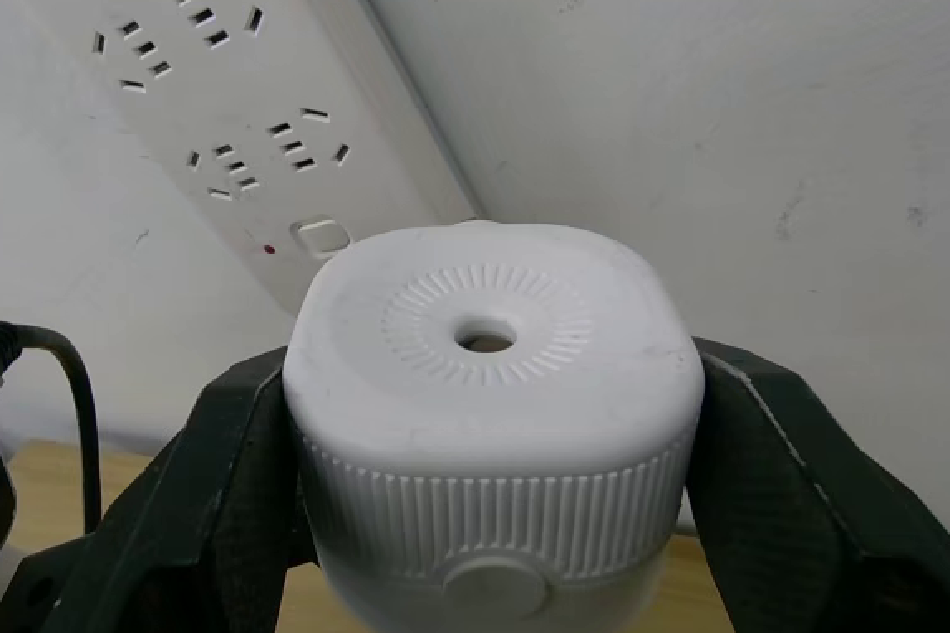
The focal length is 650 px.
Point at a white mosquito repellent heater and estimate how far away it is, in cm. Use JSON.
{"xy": [496, 380], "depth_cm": 7.8}
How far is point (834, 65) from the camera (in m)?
0.146
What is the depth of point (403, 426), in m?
0.072
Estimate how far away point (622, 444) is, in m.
0.070
